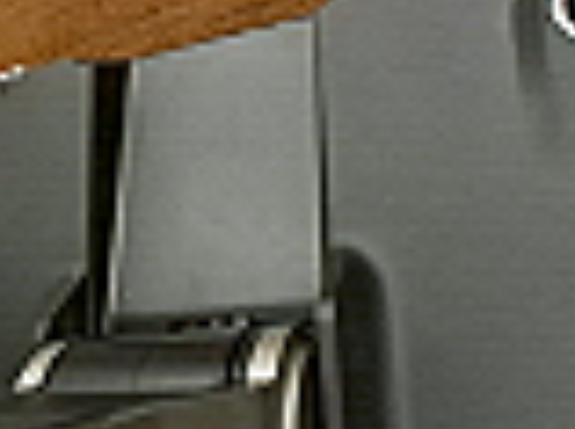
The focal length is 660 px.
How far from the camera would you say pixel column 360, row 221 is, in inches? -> 16.6 in
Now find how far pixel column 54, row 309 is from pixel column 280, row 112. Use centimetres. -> 22.7 cm
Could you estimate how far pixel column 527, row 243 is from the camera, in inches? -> 15.4 in
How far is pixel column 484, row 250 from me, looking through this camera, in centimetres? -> 39.7 cm
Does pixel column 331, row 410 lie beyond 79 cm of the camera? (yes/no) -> No
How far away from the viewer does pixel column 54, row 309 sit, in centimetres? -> 49.1 cm
